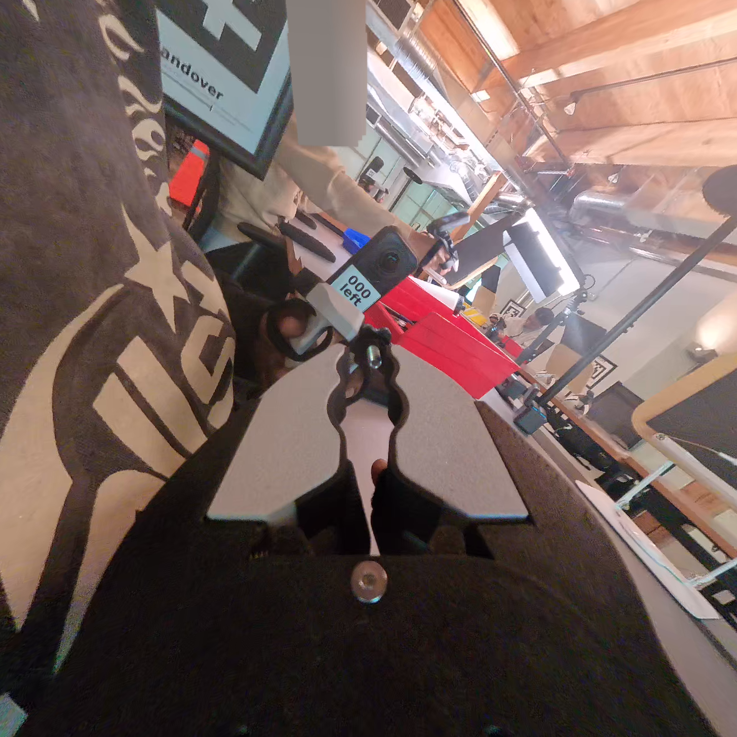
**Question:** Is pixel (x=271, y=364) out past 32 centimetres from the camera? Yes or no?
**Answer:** no

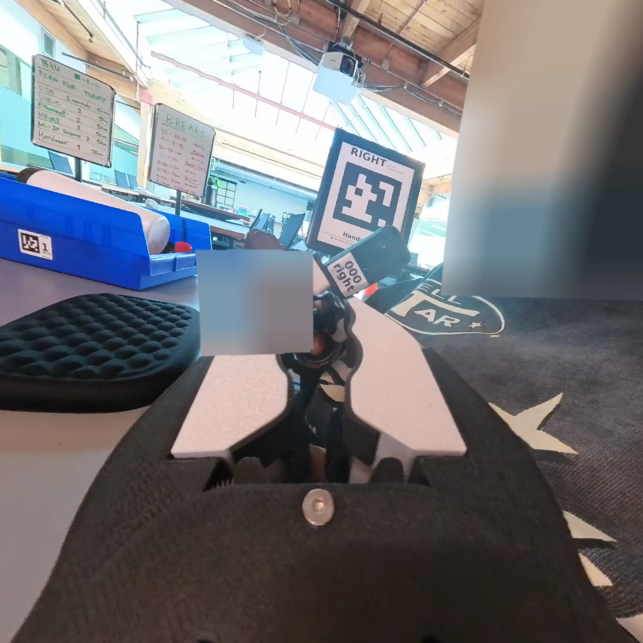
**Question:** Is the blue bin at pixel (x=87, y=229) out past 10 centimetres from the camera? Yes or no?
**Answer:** yes

